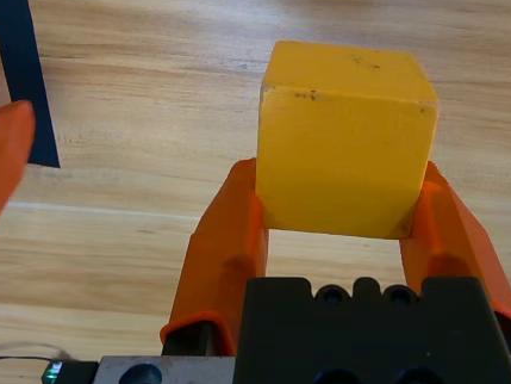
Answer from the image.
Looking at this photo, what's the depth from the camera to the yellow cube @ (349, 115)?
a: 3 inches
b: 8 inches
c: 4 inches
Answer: c
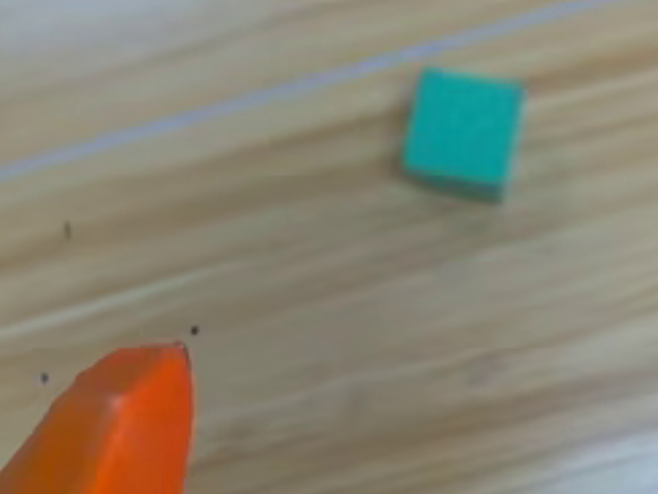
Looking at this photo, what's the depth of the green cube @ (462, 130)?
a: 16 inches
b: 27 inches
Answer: a
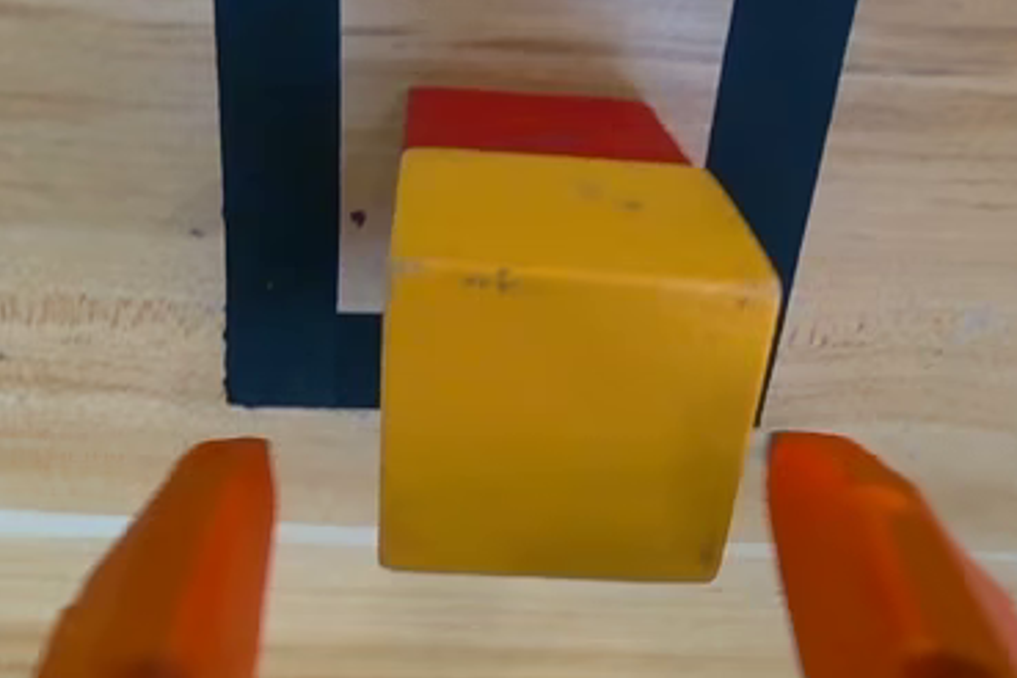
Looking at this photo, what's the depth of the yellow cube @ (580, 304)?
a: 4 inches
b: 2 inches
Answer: a
